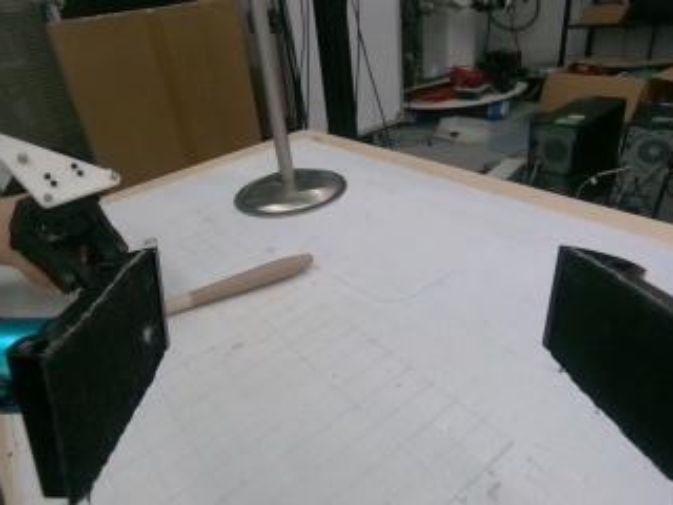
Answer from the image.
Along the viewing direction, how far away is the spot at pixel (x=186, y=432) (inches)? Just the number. 11.1
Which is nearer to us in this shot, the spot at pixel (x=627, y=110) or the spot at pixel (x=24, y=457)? spot at pixel (x=24, y=457)
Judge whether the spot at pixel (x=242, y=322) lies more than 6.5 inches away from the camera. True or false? True.
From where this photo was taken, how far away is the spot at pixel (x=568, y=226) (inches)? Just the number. 17.7
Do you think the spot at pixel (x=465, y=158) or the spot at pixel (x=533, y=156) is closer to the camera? spot at pixel (x=533, y=156)
